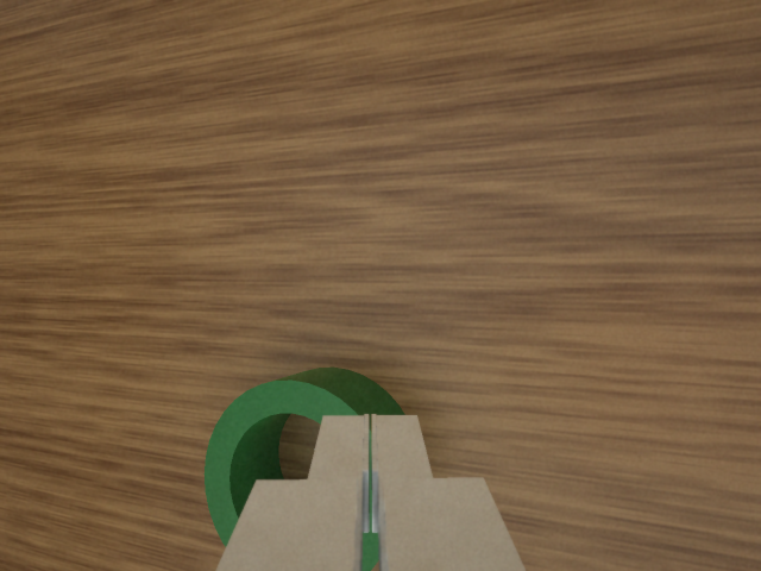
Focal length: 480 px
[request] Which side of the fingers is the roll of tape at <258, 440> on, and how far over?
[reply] Probably 6.5 centimeters left.
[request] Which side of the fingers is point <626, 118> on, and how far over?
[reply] Probably 12.7 centimeters right.
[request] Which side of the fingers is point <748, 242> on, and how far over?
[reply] Probably 17.2 centimeters right.
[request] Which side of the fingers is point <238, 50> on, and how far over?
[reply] Probably 8.7 centimeters left.
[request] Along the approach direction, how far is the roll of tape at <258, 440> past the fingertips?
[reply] 11.4 centimeters along the approach axis.
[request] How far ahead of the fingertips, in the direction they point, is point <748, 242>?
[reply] Point <748, 242>: 6.2 centimeters.
